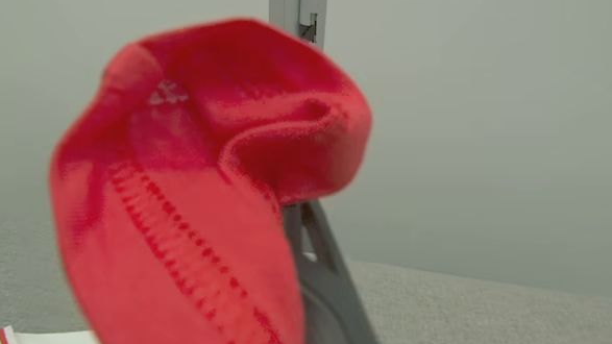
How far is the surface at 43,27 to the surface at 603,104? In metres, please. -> About 0.68 m.
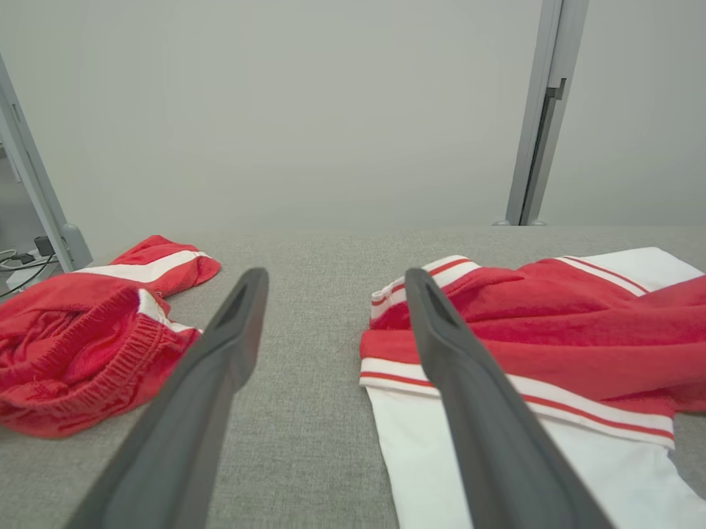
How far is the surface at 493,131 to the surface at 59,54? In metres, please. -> About 0.80 m.
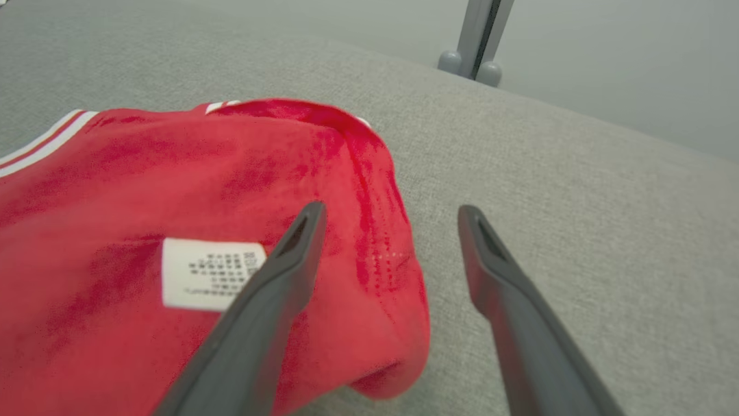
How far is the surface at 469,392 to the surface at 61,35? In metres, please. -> About 0.42 m.
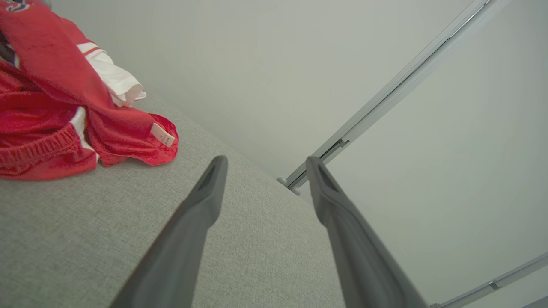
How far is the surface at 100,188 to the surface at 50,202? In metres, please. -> About 0.04 m.
